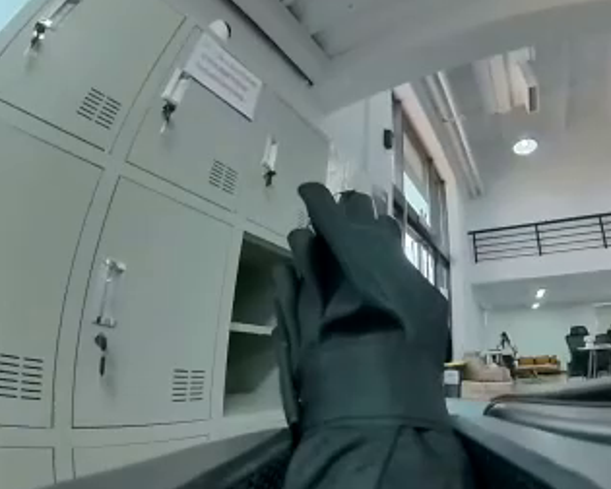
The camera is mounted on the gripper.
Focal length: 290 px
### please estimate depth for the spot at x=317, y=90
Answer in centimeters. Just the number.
176.9

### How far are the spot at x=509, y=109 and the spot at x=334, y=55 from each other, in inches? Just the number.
174.1

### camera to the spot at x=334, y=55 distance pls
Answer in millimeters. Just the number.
1748

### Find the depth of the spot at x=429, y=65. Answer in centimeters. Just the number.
140.6

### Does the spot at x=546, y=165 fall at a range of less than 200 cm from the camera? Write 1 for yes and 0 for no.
0

